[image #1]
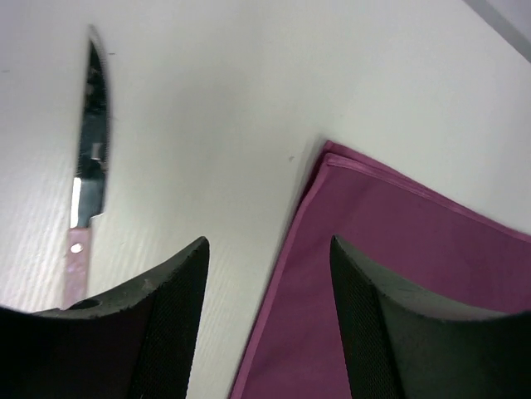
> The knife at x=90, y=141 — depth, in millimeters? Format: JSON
{"result_mm": 198}
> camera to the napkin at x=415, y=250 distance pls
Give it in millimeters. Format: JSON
{"result_mm": 320}
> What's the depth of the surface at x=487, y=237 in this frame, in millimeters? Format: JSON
{"result_mm": 365}
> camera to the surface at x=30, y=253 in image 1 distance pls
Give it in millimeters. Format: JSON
{"result_mm": 192}
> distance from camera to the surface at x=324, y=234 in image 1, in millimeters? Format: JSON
{"result_mm": 273}
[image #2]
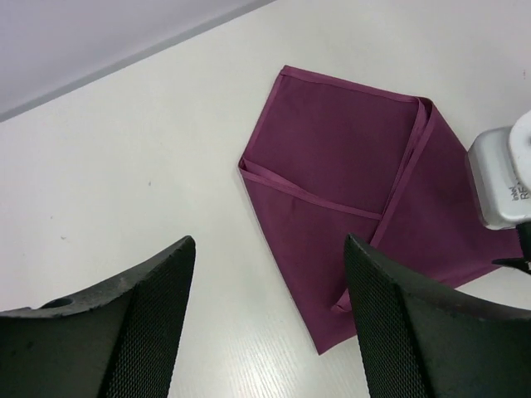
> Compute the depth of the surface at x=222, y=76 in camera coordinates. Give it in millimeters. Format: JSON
{"result_mm": 456}
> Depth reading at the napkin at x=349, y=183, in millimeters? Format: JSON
{"result_mm": 383}
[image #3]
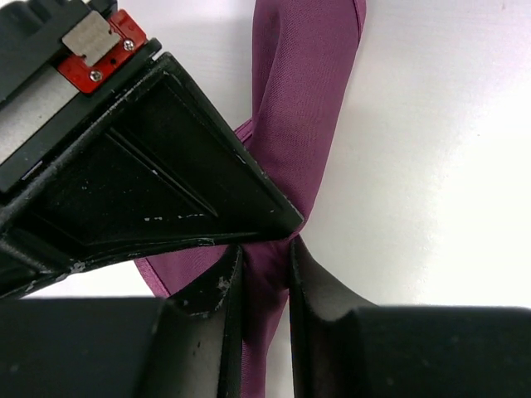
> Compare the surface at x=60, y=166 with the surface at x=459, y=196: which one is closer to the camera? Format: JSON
{"result": "surface at x=60, y=166"}
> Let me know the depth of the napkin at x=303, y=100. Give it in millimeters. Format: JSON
{"result_mm": 132}
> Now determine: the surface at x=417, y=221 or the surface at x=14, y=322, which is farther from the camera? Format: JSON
{"result": "surface at x=417, y=221"}
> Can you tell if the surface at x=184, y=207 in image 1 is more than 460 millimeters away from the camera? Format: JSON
{"result": false}
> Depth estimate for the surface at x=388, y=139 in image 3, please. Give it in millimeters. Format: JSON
{"result_mm": 136}
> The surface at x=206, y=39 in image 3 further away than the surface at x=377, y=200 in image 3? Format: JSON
{"result": true}
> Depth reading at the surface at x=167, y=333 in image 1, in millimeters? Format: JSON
{"result_mm": 92}
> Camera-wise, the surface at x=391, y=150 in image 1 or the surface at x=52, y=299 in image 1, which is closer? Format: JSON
{"result": "surface at x=52, y=299 in image 1"}
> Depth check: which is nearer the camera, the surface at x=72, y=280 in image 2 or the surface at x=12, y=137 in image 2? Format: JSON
{"result": "surface at x=72, y=280 in image 2"}
